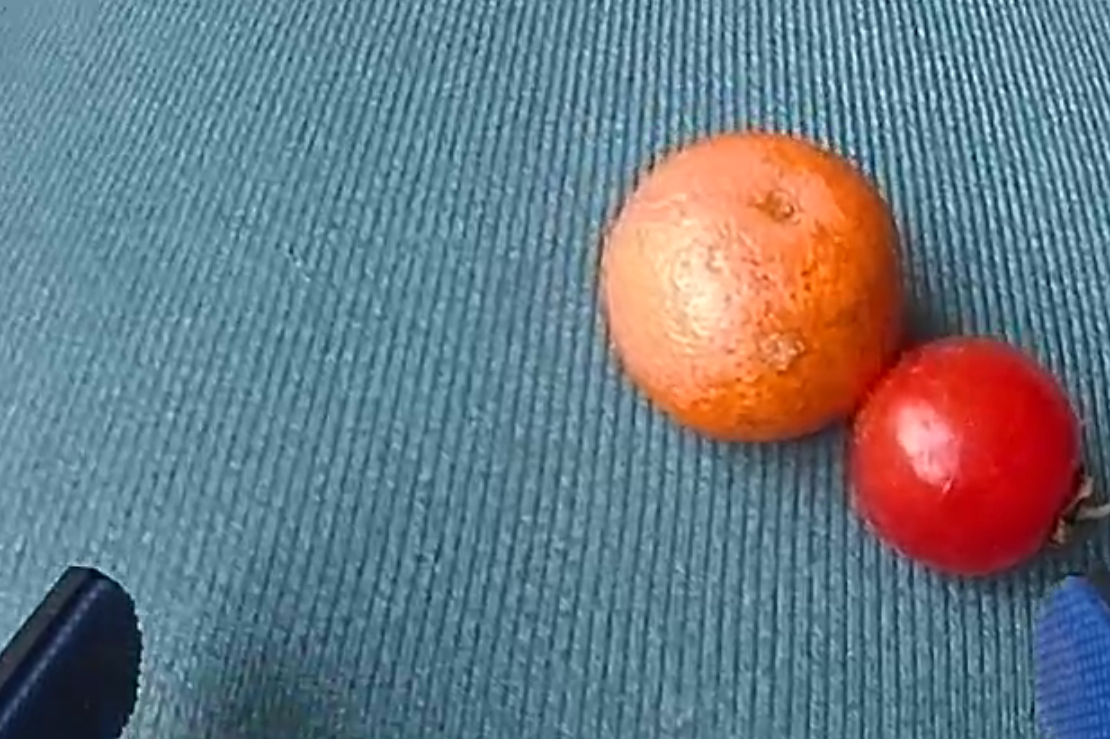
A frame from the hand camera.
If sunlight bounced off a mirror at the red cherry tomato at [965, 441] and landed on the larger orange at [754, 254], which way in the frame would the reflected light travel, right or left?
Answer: left
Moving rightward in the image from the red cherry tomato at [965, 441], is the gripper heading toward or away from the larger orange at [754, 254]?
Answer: away from
